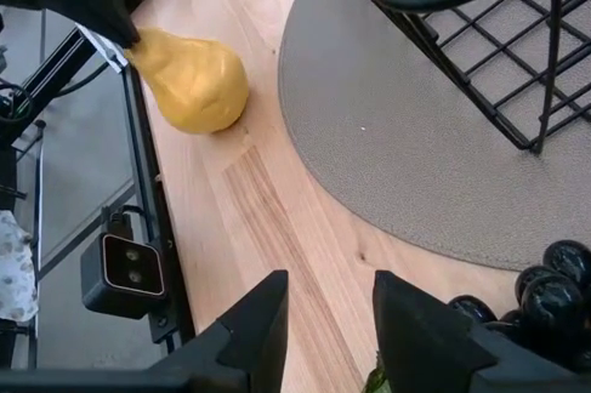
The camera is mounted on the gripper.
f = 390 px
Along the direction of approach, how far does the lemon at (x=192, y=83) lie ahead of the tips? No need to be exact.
19 cm.
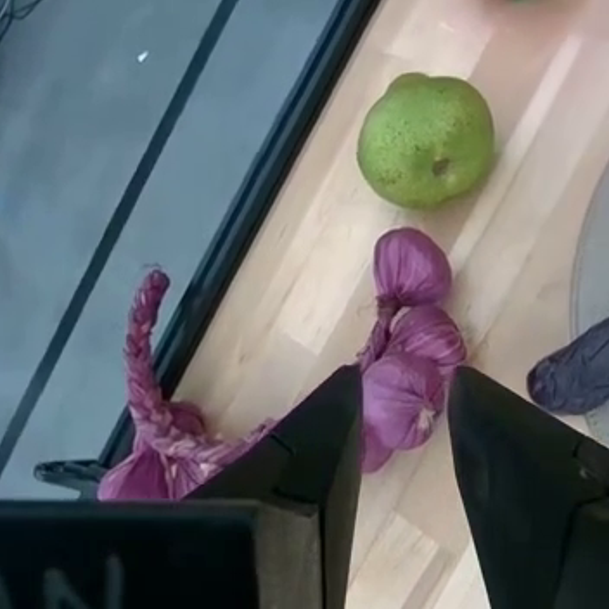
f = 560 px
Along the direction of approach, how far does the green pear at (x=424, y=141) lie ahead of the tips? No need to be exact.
23 cm.
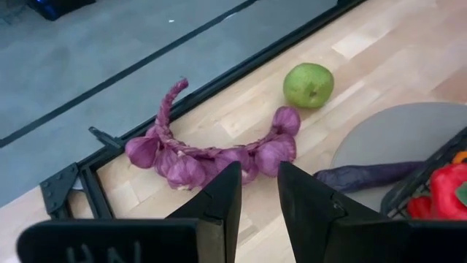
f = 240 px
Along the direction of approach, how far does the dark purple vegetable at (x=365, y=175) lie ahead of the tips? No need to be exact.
19 cm.
